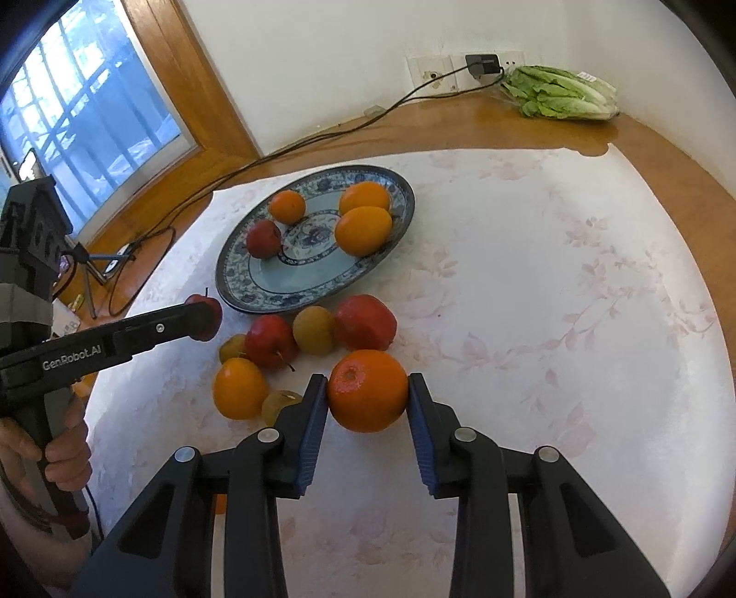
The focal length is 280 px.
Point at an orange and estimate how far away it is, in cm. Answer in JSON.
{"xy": [369, 385], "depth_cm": 10.5}
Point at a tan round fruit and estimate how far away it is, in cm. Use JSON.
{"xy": [313, 326], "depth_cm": 15.2}
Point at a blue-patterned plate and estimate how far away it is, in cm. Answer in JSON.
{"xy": [310, 268], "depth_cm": 20.5}
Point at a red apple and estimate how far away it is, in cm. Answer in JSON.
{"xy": [272, 347], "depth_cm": 15.1}
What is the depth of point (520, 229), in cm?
17.4
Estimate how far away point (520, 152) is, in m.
0.23
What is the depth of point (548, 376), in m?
0.12
